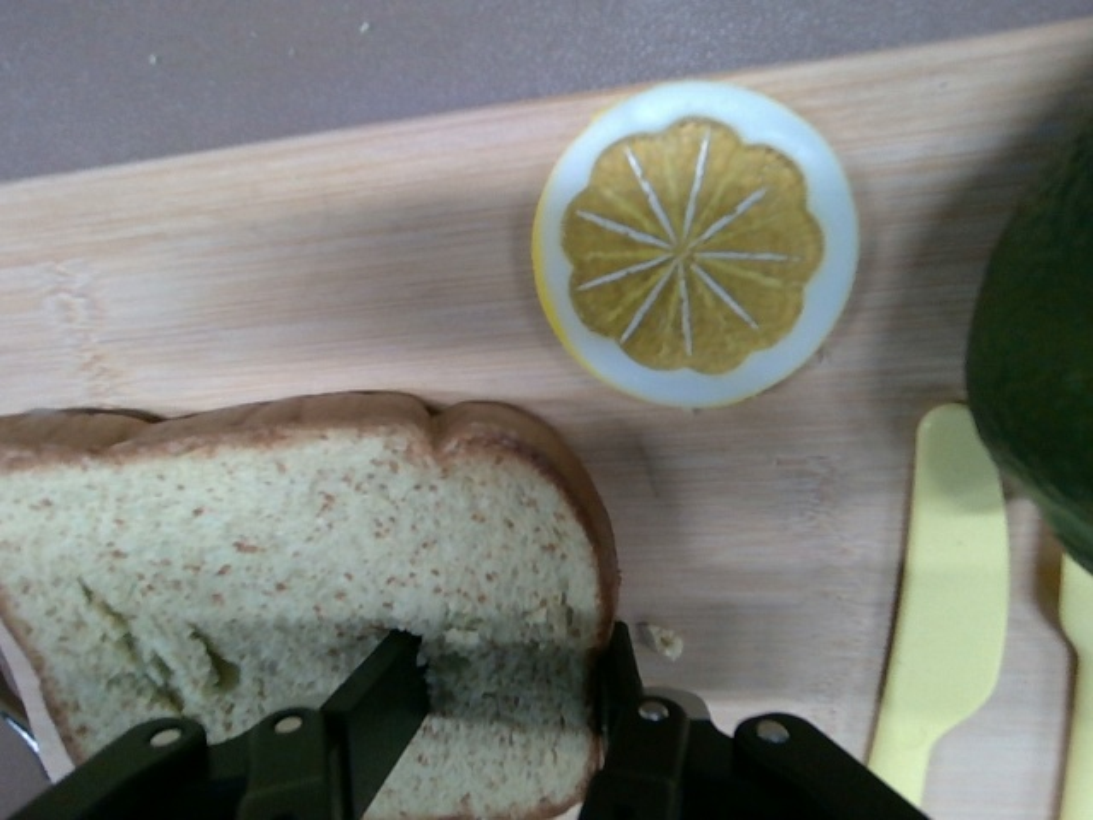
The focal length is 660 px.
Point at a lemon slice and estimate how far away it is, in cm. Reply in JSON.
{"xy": [695, 229], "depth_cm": 11.9}
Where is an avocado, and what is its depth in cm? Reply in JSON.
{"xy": [1030, 337], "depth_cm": 8.5}
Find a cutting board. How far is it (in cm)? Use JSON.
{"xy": [347, 260], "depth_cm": 13.4}
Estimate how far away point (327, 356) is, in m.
0.14
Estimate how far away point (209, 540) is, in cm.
13.7
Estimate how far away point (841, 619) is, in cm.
14.6
